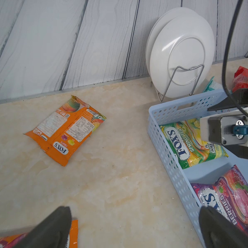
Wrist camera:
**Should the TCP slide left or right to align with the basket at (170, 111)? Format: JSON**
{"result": "right"}

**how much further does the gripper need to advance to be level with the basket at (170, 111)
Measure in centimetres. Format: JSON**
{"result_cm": 28.7}

